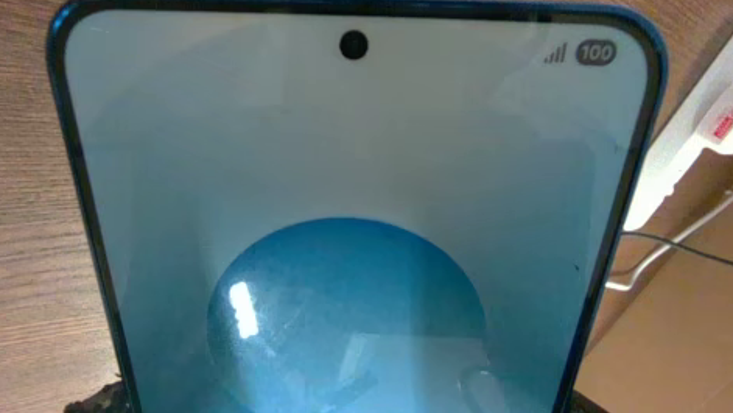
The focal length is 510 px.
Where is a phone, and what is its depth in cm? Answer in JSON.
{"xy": [357, 158], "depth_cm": 5.9}
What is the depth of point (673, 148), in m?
0.448
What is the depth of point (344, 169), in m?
0.060
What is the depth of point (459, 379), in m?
0.076
